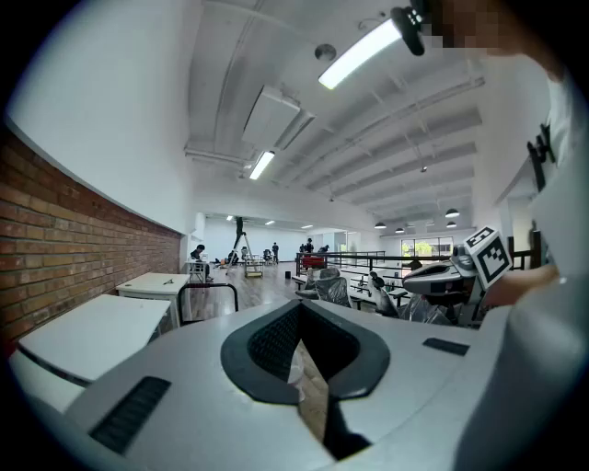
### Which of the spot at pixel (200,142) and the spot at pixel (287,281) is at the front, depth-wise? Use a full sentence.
Between the spot at pixel (200,142) and the spot at pixel (287,281), the one closer to the camera is the spot at pixel (200,142).

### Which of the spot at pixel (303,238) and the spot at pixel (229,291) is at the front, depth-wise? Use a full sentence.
Between the spot at pixel (303,238) and the spot at pixel (229,291), the one closer to the camera is the spot at pixel (229,291).

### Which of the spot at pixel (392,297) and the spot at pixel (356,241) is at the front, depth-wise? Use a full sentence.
Between the spot at pixel (392,297) and the spot at pixel (356,241), the one closer to the camera is the spot at pixel (392,297).

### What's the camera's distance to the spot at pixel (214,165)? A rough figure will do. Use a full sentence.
From where the picture was taken, the spot at pixel (214,165) is about 3.0m away.

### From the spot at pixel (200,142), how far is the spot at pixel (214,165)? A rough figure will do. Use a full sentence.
A straight line from the spot at pixel (200,142) to the spot at pixel (214,165) would be 0.9m long.

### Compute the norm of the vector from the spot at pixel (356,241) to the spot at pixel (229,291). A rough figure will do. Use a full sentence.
A string stretched from the spot at pixel (356,241) to the spot at pixel (229,291) would measure 5.0m.

